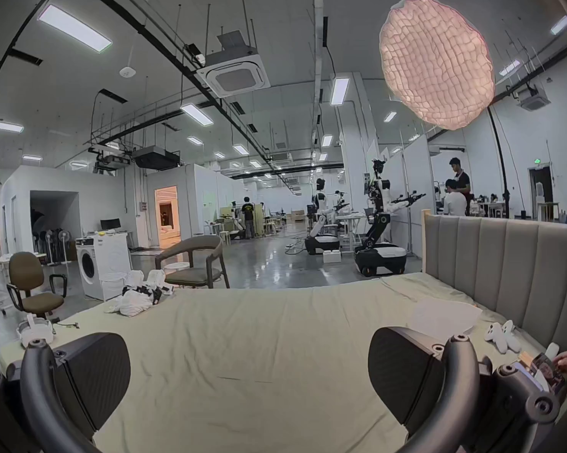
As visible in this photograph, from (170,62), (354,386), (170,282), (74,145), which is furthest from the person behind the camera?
(74,145)

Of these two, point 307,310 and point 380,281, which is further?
point 380,281

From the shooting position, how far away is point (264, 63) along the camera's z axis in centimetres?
500.3

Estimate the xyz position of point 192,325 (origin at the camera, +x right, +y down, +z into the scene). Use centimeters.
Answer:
(-37.6, 42.6, 80.3)

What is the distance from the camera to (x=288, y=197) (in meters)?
8.118

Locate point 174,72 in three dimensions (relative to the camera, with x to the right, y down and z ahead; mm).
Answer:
(-2823, -4283, 4440)

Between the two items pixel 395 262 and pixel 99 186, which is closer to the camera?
pixel 395 262

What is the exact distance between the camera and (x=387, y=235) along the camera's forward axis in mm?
4475

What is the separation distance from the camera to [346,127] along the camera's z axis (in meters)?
6.072

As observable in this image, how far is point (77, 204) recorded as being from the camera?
4971 millimetres

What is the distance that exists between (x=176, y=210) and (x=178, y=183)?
1027mm

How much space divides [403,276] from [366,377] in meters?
0.871

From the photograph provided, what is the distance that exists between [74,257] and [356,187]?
934.2cm

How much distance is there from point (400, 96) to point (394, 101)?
7.209 meters

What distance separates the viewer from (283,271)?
347.6 centimetres

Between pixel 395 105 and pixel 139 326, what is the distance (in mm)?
9189

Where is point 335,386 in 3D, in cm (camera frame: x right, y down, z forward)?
(14.6, 40.5, 45.1)

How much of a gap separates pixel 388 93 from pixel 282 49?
159.88 inches

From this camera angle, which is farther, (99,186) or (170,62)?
(99,186)

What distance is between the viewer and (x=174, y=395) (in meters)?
0.398

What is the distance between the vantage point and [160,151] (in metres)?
6.206

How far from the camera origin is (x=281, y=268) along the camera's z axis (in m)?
3.705

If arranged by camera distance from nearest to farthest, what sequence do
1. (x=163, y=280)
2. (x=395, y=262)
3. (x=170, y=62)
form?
(x=163, y=280), (x=395, y=262), (x=170, y=62)
